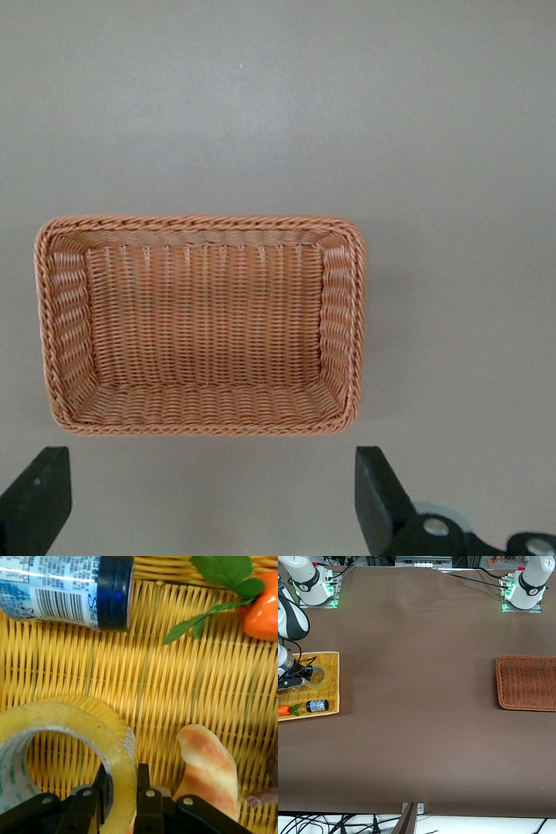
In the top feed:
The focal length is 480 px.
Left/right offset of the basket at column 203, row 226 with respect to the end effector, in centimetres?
3.2 centimetres to the left.
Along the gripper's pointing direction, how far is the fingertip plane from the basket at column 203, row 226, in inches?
13.3 inches along the approach axis.
